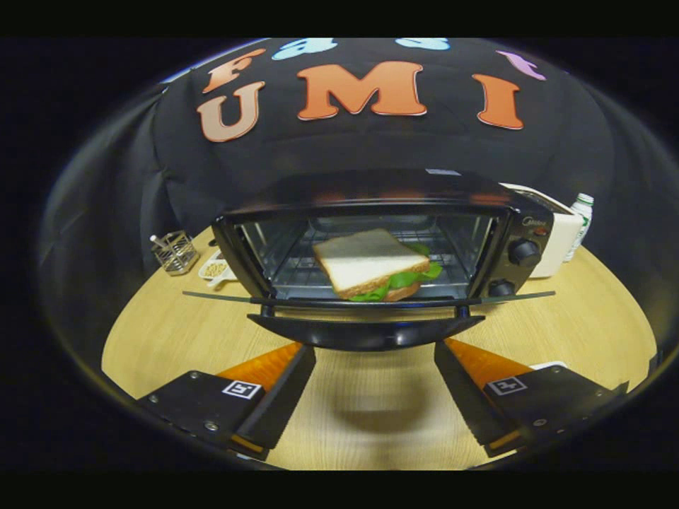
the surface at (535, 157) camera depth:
45.6cm.
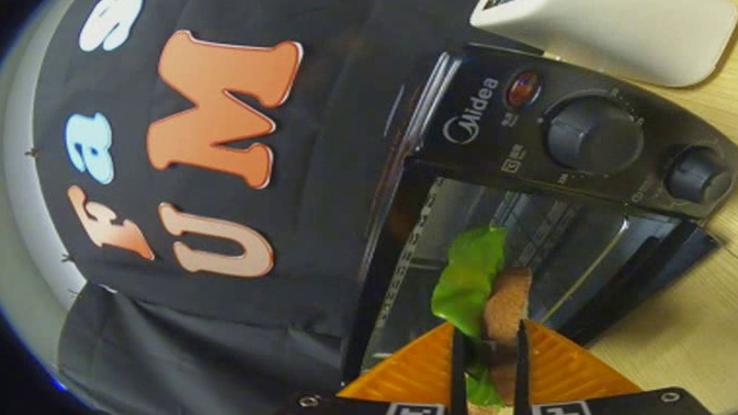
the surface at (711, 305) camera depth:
12.6cm.
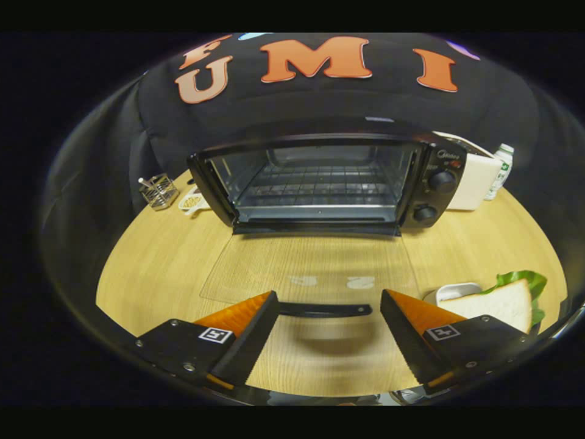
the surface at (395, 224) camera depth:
28.6cm.
